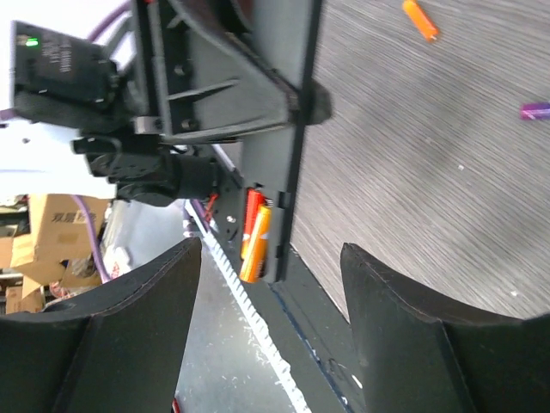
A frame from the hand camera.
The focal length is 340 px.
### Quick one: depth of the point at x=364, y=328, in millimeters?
108 millimeters

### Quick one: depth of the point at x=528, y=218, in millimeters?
220 millimeters

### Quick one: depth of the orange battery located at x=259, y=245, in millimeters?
175 millimeters

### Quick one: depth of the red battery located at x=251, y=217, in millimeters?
181 millimeters

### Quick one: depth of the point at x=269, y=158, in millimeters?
164 millimeters

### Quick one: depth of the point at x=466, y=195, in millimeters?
249 millimeters

